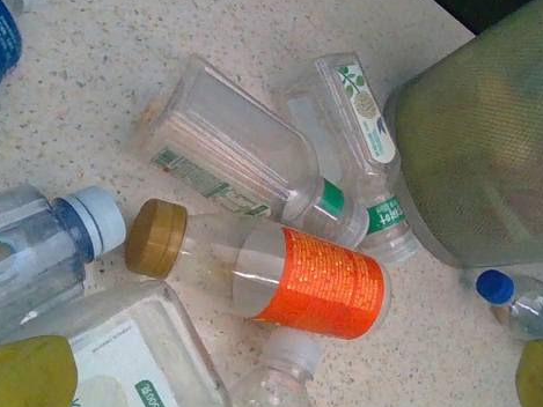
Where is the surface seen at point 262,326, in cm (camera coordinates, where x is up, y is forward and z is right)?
(-8.0, 29.4, -0.6)

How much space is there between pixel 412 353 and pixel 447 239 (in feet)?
0.35

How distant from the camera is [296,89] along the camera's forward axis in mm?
345

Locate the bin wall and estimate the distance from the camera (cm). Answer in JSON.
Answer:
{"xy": [532, 150], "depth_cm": 31.5}

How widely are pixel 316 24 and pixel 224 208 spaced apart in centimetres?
22.4

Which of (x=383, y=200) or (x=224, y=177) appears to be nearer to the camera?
(x=224, y=177)

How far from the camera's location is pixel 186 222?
23.5cm

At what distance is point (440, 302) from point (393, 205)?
14.4cm

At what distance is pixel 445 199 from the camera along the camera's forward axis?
1.248ft

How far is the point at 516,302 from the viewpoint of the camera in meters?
0.44

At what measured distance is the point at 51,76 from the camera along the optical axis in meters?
0.25

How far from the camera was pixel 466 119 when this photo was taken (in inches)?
14.08

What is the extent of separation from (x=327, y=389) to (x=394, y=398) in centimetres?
7.2

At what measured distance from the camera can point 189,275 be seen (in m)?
0.24

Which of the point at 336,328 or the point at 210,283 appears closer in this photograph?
the point at 210,283

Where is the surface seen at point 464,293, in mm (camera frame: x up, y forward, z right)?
(-91, 449, 196)

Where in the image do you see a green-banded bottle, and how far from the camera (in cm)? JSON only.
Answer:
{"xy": [364, 168], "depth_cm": 31.9}

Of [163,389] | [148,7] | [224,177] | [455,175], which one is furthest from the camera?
[455,175]

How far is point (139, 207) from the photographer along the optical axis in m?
0.27
